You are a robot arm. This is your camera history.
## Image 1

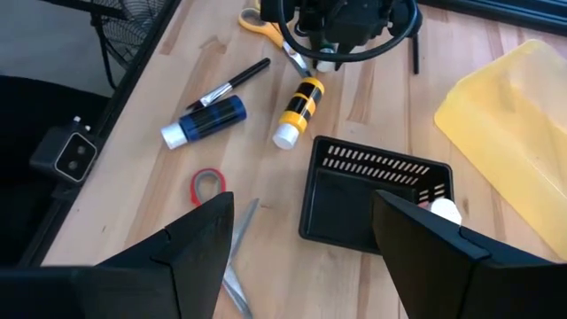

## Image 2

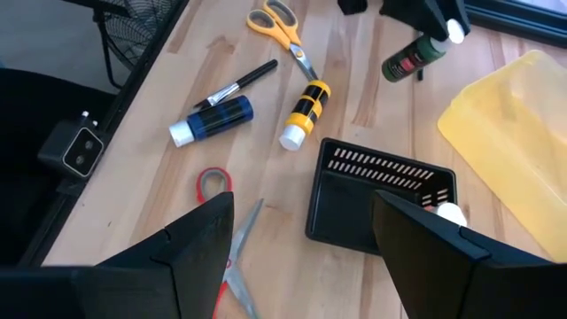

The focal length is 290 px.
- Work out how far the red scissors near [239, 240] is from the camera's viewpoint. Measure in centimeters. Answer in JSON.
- {"answer_cm": 30.8}
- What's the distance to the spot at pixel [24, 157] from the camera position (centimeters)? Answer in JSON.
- {"answer_cm": 51.3}
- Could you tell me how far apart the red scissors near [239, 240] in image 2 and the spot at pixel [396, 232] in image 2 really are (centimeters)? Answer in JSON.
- {"answer_cm": 23.8}
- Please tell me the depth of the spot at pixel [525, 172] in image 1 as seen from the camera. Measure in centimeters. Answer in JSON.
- {"answer_cm": 31.9}
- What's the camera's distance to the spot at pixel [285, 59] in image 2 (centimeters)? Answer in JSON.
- {"answer_cm": 42.7}
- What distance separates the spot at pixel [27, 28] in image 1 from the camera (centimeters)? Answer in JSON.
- {"answer_cm": 145.4}
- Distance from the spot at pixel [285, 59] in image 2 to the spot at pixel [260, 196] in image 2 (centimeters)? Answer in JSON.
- {"answer_cm": 21.3}
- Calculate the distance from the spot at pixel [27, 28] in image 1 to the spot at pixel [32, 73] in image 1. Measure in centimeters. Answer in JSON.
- {"answer_cm": 30.1}
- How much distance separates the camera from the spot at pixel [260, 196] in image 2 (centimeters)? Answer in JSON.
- {"answer_cm": 33.4}
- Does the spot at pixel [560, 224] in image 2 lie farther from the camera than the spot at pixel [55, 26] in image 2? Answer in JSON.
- {"answer": false}
